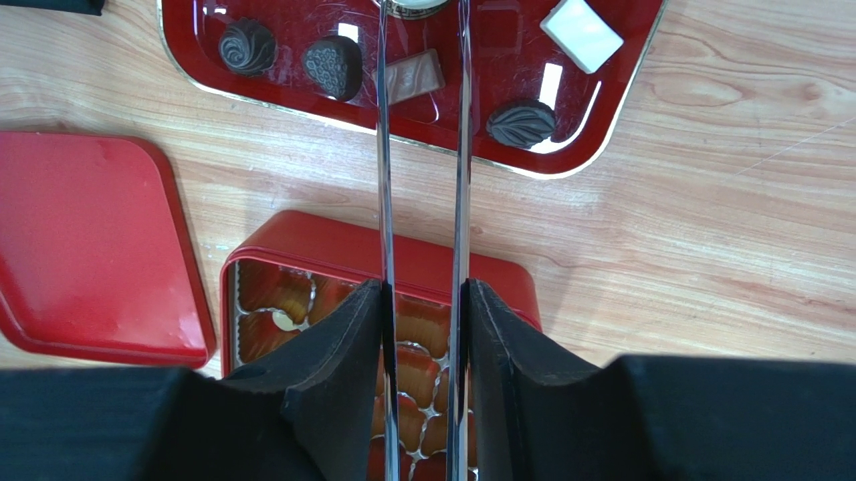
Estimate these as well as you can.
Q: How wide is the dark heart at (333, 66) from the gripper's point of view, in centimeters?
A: Around 3.1 centimeters across.
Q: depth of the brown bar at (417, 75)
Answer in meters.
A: Depth: 0.219 meters.
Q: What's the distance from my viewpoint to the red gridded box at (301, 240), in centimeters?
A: It's roughly 24.7 centimeters from the lens.
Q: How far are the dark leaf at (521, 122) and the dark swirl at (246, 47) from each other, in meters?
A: It comes to 0.148 meters.
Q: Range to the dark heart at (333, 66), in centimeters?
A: Around 22.1 centimeters.
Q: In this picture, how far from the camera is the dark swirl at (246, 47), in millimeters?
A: Somewhere near 223 millimeters.
